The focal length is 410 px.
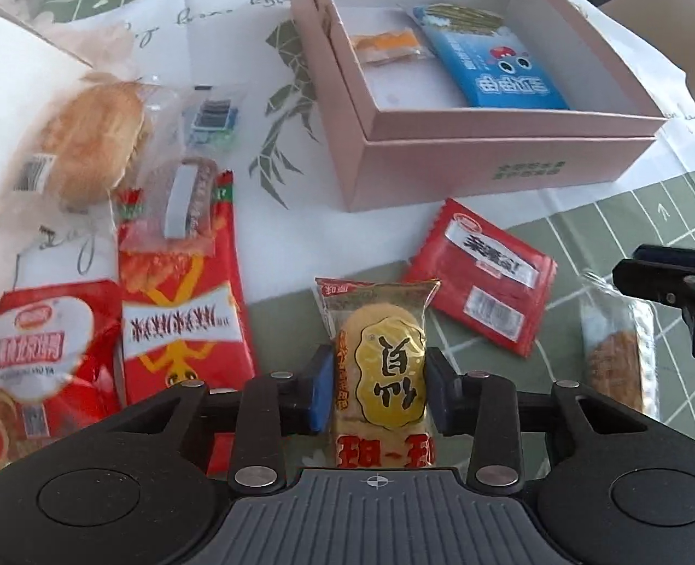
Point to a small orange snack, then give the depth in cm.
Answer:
(385, 46), 23.1 cm

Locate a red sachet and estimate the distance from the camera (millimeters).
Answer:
(485, 276), 188 millimeters

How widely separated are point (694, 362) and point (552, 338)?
12.5 cm

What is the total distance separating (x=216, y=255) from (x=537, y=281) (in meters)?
0.154

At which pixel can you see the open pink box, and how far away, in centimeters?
[501, 170], 19.1 centimeters

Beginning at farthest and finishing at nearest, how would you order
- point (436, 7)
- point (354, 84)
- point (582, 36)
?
point (436, 7) → point (582, 36) → point (354, 84)

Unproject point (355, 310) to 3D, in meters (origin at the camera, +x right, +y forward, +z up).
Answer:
(0.003, 0.145, -0.010)

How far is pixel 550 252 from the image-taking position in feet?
0.677

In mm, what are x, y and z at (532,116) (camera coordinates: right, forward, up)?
(81, 156, 73)

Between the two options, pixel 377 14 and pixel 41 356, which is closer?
pixel 41 356

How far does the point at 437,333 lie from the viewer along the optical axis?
18.1cm

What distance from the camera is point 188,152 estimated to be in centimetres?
19.0

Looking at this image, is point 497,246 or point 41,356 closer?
point 41,356

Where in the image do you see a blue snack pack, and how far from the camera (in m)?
(496, 62), 0.242 m

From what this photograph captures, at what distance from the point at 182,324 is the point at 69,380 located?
2.22 inches

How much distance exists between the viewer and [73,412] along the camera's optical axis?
130 mm

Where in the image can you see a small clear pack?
(182, 197)

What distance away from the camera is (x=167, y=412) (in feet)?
0.269

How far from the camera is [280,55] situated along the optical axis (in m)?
0.237

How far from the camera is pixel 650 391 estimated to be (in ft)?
0.505

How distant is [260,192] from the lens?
0.645 feet

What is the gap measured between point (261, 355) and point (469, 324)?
0.093 meters

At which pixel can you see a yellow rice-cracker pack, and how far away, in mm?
(377, 363), 132 mm
